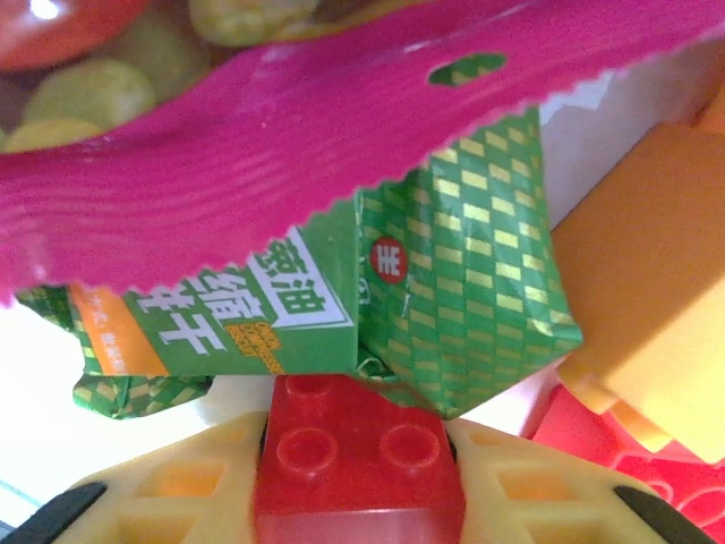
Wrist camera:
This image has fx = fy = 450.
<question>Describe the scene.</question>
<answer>A close-up view shows a green wrapper with Chinese text and a crimped magenta edge across the frame. Below it, a red toy brick sits between two yellowish gripper fingers with dark tips. Orange and red plastic pieces are on the right, and rounded green and red items are at the upper left.</answer>
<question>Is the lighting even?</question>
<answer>No, it is uneven, with a washed-out bright area at the lower left and darker parts near the top.</answer>
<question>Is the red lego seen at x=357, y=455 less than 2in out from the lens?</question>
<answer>no</answer>
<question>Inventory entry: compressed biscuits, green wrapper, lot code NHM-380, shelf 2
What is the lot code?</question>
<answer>The lot code is NHM-380.</answer>
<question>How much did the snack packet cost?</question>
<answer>I can't tell what the packet cost from this photo.</answer>
